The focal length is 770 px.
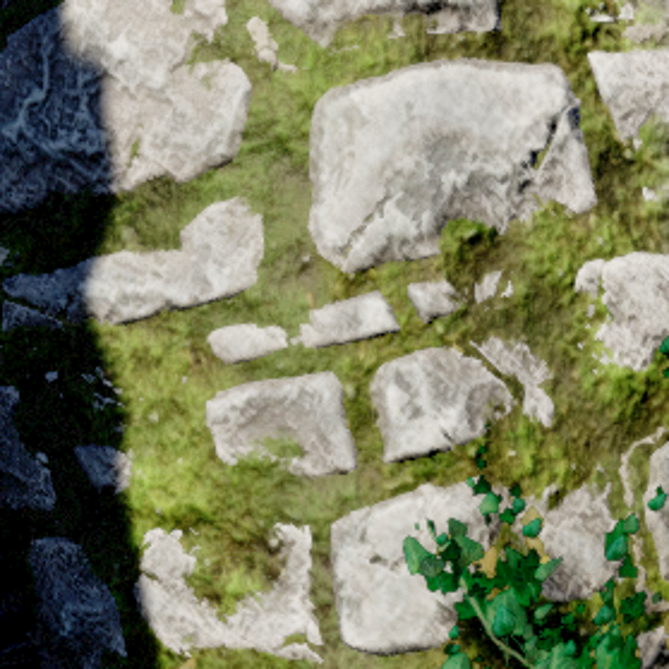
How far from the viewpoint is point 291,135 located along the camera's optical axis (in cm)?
256

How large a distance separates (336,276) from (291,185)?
319 mm

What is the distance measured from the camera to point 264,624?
8.44ft

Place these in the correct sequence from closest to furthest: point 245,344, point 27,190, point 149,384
1. point 245,344
2. point 149,384
3. point 27,190

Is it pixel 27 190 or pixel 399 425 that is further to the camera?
pixel 27 190

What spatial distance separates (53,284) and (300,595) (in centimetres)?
155

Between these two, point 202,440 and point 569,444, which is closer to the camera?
point 569,444

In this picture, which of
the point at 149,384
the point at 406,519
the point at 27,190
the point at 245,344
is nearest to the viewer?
the point at 406,519

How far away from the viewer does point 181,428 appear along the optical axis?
2.75m

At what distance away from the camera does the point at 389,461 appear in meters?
2.44

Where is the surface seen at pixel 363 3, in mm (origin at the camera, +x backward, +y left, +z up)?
(-2558, -84, 966)

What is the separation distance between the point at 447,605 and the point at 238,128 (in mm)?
1668

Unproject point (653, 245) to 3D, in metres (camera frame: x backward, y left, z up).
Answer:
(-2.66, -1.05, 0.27)

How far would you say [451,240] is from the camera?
2.48 m

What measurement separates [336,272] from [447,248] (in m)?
0.35

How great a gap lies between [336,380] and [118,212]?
1.04 metres

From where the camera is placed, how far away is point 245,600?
8.57 feet

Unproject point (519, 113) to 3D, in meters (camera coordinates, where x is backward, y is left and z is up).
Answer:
(-2.60, -0.58, 0.66)

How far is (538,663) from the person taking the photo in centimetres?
197

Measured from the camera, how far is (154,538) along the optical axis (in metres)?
2.83

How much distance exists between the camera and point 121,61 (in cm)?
285

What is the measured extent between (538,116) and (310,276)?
88cm

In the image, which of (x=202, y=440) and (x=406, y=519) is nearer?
(x=406, y=519)
